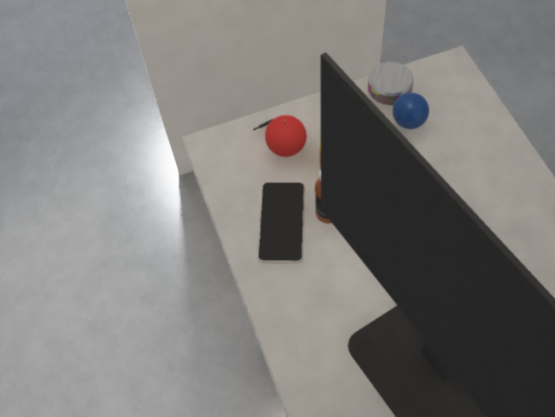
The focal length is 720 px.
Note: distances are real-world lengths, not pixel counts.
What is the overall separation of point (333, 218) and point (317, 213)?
11.2 centimetres

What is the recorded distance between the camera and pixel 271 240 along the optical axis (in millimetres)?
1215

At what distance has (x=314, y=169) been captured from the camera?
4.247 feet

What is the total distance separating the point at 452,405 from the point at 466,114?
555 millimetres

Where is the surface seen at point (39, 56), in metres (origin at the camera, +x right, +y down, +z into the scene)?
(-0.765, -0.489, 2.312)

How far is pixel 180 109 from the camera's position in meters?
1.817

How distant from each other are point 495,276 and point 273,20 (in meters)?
1.098

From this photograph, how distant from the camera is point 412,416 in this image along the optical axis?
1.049 meters

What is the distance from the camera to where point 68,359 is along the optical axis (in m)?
1.777

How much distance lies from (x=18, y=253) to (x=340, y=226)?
1.157 meters

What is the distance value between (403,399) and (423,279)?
0.243 metres

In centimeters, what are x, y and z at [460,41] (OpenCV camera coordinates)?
(57.3, -52.4, 225.0)

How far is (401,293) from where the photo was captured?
101.4cm

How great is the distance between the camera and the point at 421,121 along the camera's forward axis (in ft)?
4.228

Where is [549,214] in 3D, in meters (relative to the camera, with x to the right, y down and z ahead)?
(0.464, 0.010, 1.222)

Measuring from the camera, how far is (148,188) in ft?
6.648

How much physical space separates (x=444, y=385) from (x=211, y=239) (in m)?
0.977

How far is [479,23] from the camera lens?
228.6cm
